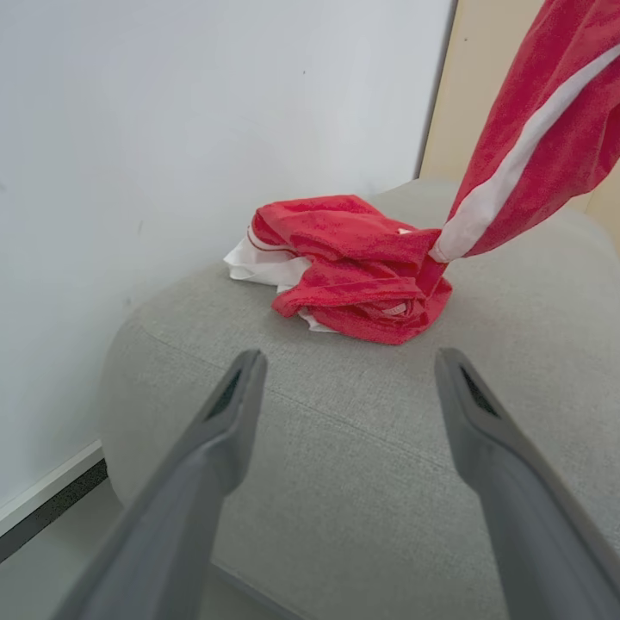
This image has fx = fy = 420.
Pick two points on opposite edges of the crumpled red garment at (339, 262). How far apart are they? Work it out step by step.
Physical size ≈ 18.3 cm
Edge pixels: (276, 248), (451, 288)
Apparent size = √((451 − 276)² + (288 − 248)²) = 180 px
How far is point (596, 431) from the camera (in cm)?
32.2
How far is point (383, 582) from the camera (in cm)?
31.6
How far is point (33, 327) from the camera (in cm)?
44.2
